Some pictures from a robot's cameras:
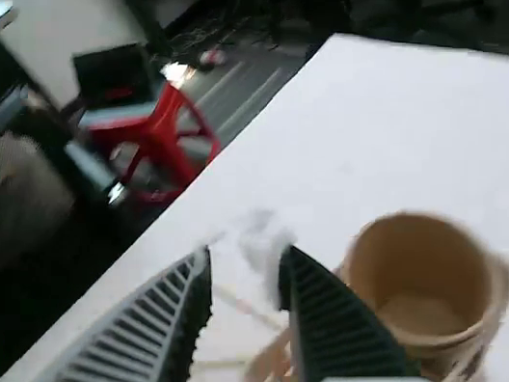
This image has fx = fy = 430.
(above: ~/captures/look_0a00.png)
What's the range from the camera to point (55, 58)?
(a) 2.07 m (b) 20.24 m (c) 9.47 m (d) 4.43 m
(a)
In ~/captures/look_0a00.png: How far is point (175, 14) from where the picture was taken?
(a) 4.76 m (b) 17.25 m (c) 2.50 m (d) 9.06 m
(c)
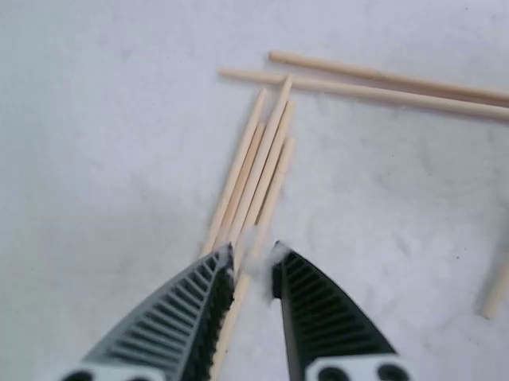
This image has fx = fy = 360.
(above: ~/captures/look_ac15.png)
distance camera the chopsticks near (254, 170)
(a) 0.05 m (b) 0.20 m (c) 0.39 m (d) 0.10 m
(b)
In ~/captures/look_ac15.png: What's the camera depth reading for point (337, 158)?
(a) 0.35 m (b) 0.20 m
(b)
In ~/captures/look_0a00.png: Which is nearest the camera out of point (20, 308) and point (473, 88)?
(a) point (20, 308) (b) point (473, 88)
(b)
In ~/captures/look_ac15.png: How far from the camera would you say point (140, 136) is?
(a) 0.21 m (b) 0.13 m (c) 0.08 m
(a)
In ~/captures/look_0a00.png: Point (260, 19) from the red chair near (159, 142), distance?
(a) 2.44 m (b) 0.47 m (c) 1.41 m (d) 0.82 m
(c)
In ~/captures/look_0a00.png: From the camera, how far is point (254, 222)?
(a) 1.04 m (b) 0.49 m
(b)
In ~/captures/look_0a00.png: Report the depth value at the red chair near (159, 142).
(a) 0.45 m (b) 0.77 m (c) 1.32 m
(c)
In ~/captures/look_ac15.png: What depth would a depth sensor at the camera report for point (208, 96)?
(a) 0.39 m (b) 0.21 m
(b)
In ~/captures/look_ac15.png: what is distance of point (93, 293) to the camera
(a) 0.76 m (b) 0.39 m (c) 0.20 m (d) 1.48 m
(c)
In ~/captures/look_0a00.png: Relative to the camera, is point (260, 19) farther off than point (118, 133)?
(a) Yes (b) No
(a)
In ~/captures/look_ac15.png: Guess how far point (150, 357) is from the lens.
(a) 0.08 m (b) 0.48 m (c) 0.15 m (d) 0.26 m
(a)
